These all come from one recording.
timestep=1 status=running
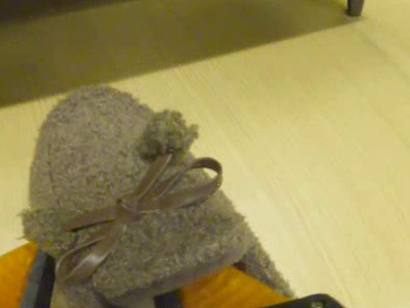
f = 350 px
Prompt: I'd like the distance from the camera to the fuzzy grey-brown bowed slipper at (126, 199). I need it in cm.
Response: 11.5 centimetres

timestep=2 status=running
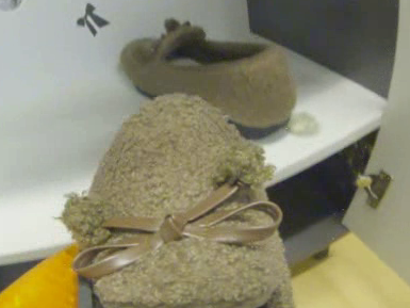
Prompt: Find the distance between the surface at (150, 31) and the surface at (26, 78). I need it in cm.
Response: 20.2 centimetres

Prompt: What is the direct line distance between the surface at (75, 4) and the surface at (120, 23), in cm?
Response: 7.5 centimetres

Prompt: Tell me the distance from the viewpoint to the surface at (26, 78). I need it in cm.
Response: 42.2 centimetres

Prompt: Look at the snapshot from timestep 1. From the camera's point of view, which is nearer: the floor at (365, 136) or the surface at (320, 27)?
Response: the floor at (365, 136)

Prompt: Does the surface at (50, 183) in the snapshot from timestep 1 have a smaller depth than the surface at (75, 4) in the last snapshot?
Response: yes

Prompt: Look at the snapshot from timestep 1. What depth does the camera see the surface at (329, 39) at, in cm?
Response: 30.9 centimetres

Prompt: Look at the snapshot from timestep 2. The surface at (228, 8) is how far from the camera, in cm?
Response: 50.7 centimetres

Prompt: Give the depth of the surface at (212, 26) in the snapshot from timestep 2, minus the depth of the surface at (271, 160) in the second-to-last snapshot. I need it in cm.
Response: 28.2 centimetres

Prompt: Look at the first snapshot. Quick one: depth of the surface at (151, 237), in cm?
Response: 10.9 centimetres

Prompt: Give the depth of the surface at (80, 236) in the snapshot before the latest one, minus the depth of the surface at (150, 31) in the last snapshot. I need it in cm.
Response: -36.0 centimetres

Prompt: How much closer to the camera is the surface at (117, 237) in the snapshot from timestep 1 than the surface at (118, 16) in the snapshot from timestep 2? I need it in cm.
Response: 32.1 centimetres

